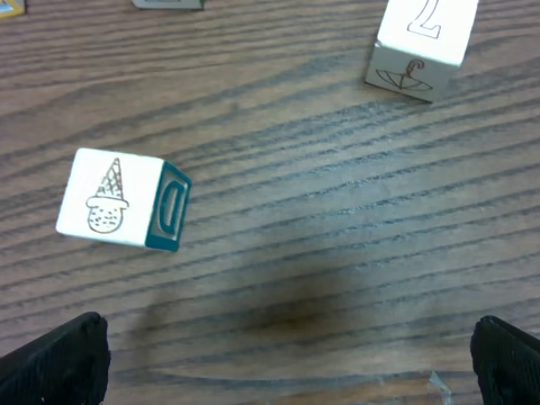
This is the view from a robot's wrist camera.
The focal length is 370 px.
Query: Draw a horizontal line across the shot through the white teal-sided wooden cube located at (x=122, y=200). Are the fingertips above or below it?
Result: below
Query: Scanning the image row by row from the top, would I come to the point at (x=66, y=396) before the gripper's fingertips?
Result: no
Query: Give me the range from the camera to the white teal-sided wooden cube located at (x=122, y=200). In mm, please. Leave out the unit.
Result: 117
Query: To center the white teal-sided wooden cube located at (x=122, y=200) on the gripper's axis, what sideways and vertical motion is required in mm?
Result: left 57; up 22
